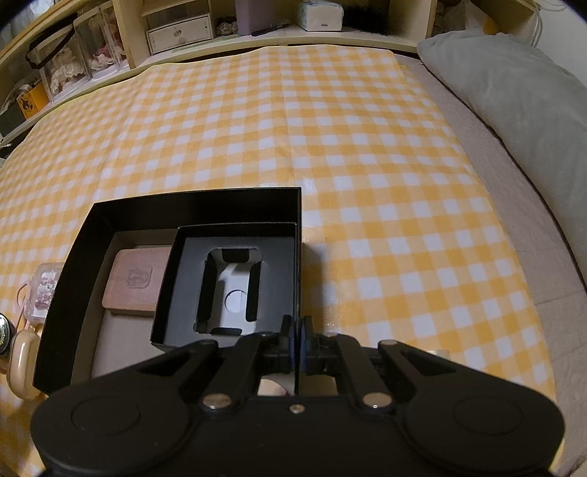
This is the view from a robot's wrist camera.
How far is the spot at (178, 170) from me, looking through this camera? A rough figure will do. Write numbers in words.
Thirty centimetres.
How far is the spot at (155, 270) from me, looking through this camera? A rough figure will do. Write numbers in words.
Twenty-two centimetres.
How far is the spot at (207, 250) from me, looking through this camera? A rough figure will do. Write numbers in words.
Twenty-one centimetres.
